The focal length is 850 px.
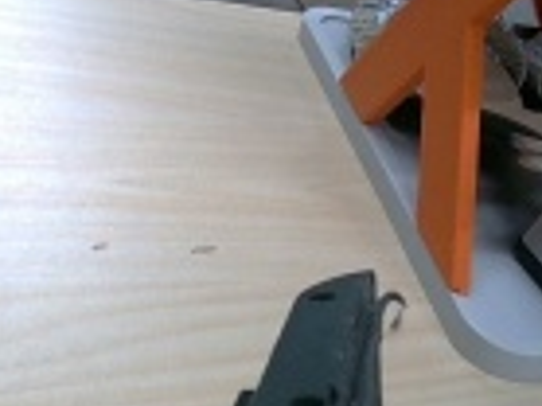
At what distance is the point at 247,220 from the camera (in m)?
0.312

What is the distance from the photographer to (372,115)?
357mm

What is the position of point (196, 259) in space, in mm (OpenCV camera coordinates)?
(-23, 19, 288)

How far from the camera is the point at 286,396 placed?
0.076 m

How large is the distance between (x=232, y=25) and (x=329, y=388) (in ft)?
1.255

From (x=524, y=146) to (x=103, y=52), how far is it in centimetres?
19.9

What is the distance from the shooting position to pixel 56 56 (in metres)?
0.379

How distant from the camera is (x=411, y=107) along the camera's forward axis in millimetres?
375

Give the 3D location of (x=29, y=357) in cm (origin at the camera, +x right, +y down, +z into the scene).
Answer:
(-6.3, 4.2, 24.0)

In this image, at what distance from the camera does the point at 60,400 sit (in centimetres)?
23.1

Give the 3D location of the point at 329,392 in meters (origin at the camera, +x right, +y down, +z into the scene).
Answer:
(0.005, 0.017, 0.076)

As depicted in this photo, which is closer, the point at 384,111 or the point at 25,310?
the point at 25,310

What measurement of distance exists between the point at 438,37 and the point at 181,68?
135 mm

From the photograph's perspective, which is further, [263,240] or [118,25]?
[118,25]

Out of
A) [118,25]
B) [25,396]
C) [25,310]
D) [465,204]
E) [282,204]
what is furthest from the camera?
[118,25]

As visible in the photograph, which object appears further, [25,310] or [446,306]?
[446,306]

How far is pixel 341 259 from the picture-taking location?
12.02 inches

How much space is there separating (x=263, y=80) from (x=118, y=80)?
0.067 meters

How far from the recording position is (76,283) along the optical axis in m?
0.268

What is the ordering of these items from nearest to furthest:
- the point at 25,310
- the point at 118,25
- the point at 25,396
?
the point at 25,396 < the point at 25,310 < the point at 118,25

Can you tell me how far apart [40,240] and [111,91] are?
0.331 feet

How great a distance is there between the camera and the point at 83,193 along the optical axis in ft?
1.004

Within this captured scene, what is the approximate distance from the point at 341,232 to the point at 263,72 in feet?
0.392
